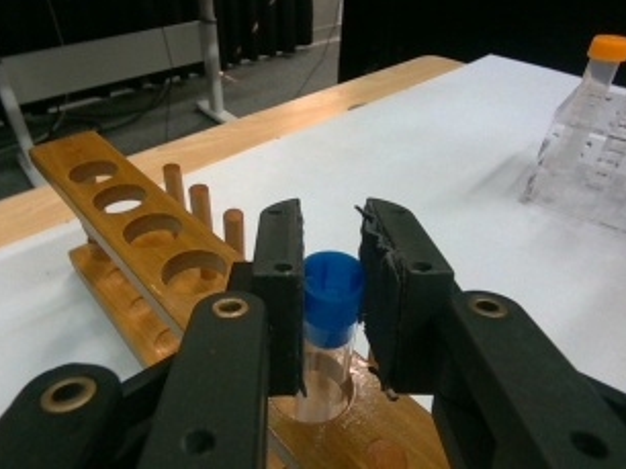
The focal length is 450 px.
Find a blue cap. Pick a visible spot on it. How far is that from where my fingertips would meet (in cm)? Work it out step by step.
Where the fingertips would meet: at (328, 253), depth ~ 11.4 cm
Blue cap: at (334, 269), depth ~ 9.5 cm
Ahead = object depth - fingertip depth = 9.5 - 11.4 = -1.9 cm
Right of the fingertips ~ 0.0 cm
Down from the fingertips ~ 0.2 cm
Total distance = sqrt(ahead**2 + right**2 + down**2) = sqrt((-1.9)**2 + 0.0**2 + 0.2**2) = 1.9 cm
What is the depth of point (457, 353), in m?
0.066
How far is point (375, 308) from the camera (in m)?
0.088
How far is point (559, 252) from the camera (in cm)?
29.5
